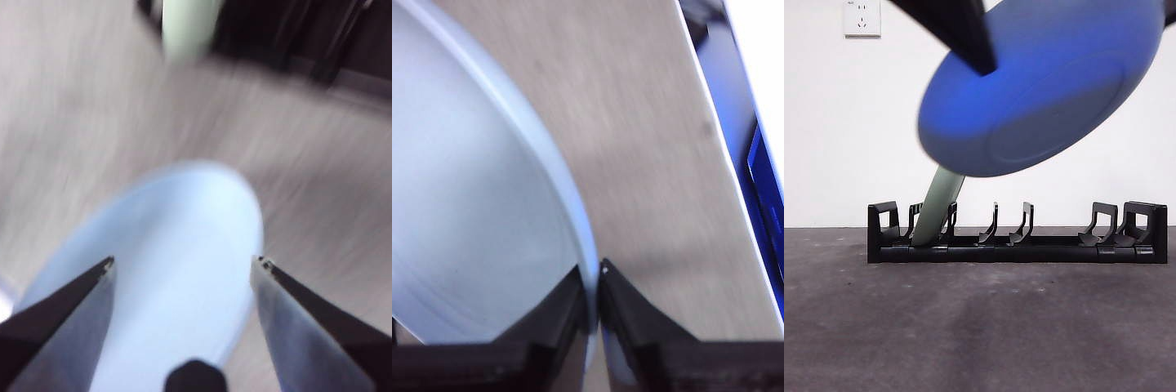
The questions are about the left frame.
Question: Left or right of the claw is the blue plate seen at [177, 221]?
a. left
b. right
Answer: a

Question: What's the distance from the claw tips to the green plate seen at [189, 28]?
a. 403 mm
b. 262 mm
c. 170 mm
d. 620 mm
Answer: b

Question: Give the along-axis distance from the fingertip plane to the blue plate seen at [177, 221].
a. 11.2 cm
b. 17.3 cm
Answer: b

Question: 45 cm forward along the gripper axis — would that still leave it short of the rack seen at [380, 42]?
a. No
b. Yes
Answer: a

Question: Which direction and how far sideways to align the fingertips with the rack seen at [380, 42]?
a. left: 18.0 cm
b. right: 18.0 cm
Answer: b

